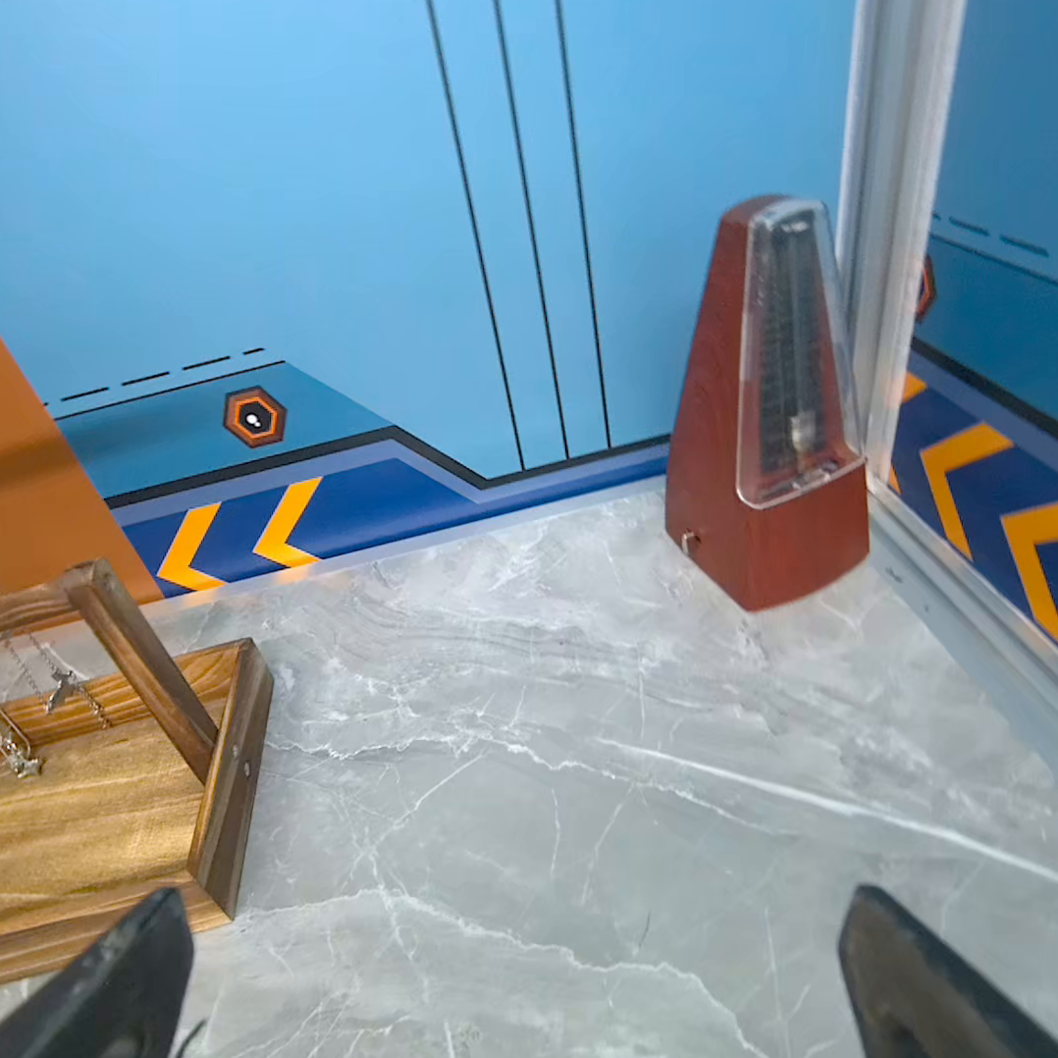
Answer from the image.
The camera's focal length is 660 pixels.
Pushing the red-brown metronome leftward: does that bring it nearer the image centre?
yes
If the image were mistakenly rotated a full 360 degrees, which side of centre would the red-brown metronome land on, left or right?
right
